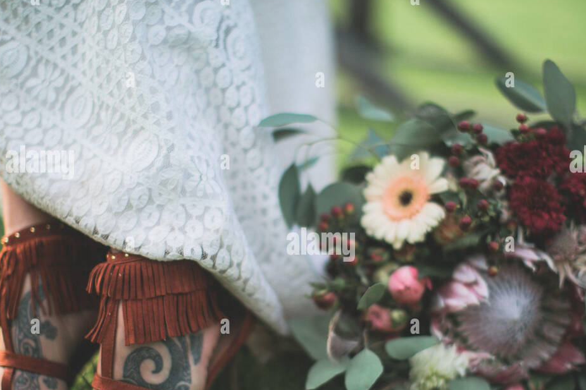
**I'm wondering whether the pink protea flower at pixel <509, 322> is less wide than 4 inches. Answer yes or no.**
No

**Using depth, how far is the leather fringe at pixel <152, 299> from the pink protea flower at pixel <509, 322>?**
Roughly 11.6 inches.

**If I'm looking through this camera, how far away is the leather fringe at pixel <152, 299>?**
Around 25.9 inches.

